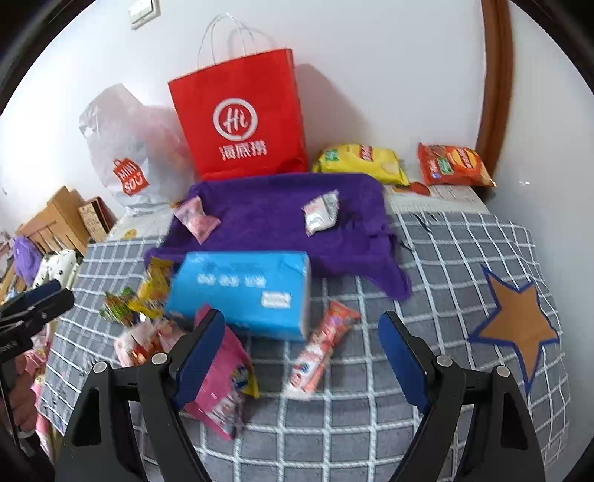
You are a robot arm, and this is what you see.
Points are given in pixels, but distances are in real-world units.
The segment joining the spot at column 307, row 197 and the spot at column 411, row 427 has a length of 381 mm.
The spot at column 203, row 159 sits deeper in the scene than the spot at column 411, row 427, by 268 mm.
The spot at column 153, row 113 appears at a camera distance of 359 mm.
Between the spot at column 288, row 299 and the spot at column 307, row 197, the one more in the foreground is the spot at column 288, row 299.
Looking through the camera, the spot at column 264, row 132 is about 372 mm away.
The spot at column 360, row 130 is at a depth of 463 mm.
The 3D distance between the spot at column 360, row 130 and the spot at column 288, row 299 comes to 438 mm.
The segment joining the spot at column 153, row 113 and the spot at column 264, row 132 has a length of 278 mm.
